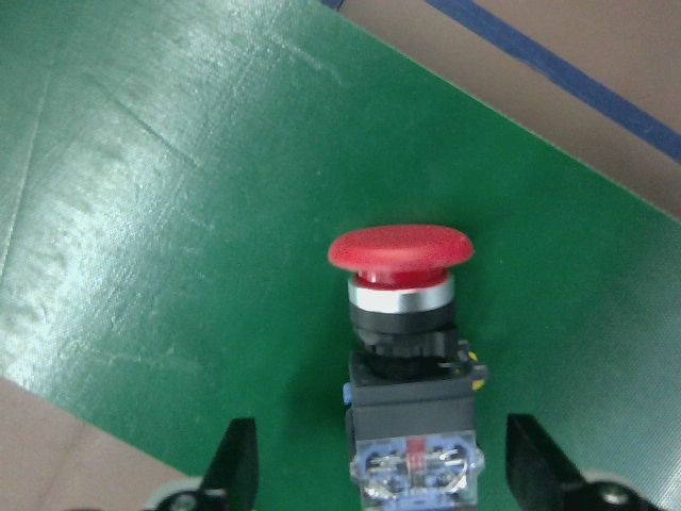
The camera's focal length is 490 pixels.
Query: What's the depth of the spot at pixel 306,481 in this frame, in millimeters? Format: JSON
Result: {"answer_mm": 164}
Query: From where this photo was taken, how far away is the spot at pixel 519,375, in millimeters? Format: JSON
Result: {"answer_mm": 158}
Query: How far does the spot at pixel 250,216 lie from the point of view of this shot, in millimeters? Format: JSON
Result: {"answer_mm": 153}
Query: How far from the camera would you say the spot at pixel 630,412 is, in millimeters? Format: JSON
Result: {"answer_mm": 160}
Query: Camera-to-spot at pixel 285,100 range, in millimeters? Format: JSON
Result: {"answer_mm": 147}
